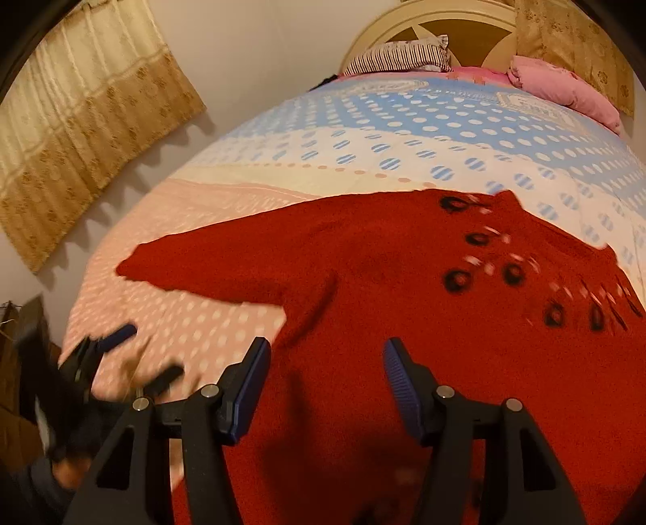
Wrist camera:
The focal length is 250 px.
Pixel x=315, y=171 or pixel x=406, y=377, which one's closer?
pixel x=406, y=377

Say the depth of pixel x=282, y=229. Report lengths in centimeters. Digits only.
27.2

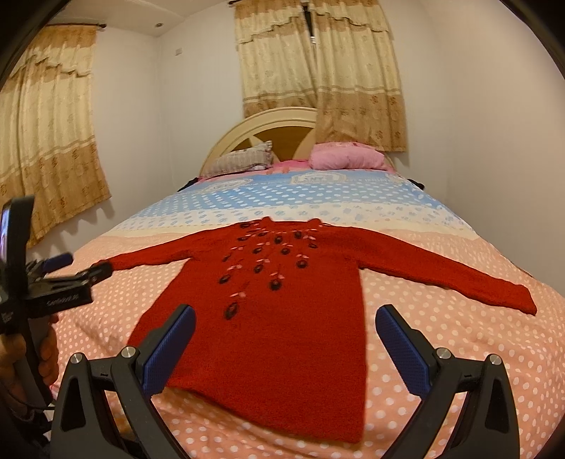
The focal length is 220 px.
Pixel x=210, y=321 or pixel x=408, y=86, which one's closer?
pixel x=210, y=321

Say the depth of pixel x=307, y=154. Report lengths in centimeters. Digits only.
185.2

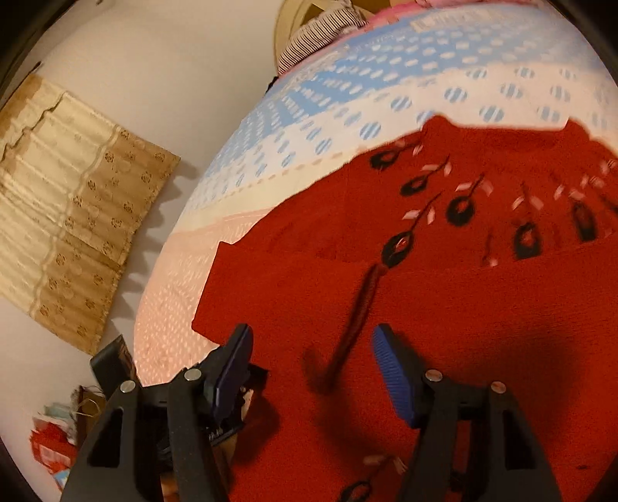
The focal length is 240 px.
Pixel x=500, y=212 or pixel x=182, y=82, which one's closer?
pixel x=500, y=212

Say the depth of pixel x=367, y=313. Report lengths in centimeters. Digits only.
15.0

